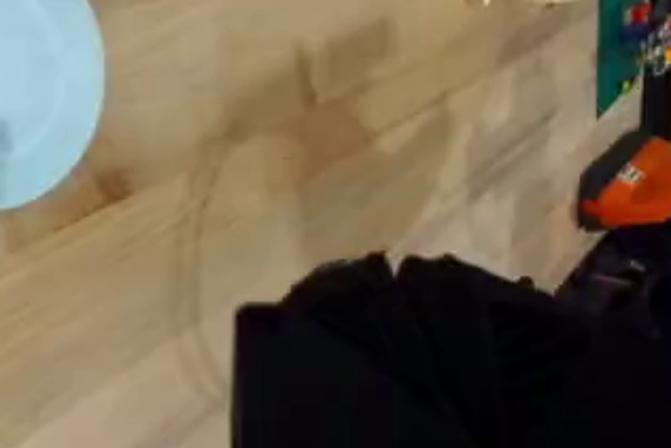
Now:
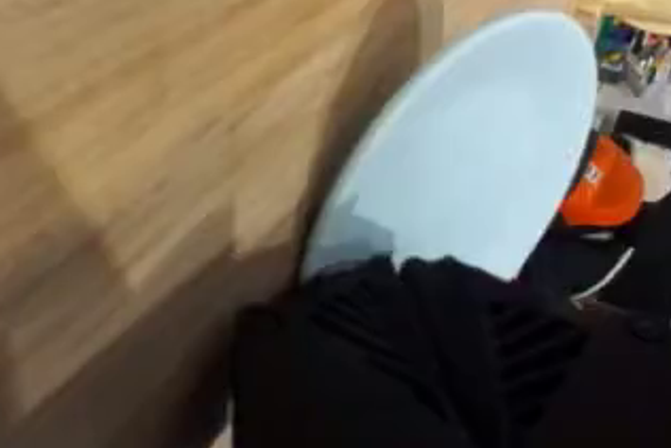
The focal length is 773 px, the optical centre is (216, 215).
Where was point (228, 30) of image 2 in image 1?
out of view
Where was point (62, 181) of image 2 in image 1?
out of view
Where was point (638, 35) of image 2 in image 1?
[655, 30]
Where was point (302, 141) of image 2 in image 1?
out of view
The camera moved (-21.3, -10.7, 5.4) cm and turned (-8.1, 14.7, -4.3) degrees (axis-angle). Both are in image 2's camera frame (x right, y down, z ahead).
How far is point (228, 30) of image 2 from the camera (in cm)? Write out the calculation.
Same point in image 1: out of view, so can't triangulate
Depth by eye ≈ 11.9 cm
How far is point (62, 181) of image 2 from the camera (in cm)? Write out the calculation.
Same point in image 1: out of view, so can't triangulate
Depth by eye ≈ 9.4 cm
